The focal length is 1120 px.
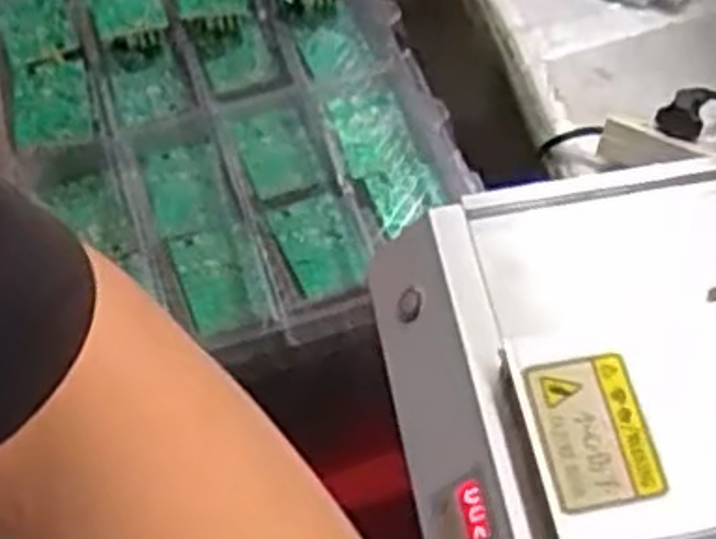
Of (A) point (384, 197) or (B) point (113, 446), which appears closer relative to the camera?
(B) point (113, 446)

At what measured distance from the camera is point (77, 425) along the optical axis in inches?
12.49

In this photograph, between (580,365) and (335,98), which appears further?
(335,98)

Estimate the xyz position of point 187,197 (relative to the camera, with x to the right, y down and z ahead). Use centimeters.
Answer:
(-14.0, -5.9, 95.9)

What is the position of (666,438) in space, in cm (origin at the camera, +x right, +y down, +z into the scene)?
(14.8, 8.1, 52.1)

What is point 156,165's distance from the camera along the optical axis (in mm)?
983

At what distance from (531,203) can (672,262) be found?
0.291 ft

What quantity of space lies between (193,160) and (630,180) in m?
0.44

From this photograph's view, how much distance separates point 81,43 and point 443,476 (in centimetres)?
64.8

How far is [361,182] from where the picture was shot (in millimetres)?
942

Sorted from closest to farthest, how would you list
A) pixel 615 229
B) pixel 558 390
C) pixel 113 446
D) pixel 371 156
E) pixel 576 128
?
pixel 113 446
pixel 558 390
pixel 615 229
pixel 576 128
pixel 371 156

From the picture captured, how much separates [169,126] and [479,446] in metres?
0.54

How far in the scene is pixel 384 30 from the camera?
1.06 meters

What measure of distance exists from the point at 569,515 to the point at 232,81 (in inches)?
25.34

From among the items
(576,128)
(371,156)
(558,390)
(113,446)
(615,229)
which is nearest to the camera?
(113,446)

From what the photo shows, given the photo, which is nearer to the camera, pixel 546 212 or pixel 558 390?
pixel 558 390

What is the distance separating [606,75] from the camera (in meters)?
0.91

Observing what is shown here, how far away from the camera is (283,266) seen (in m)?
0.89

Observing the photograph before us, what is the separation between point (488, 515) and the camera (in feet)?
1.74

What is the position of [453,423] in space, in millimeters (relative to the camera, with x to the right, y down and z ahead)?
(49, 80, 575)

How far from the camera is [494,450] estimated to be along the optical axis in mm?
539

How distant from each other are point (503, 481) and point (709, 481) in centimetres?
9.8

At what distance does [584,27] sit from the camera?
0.95 meters
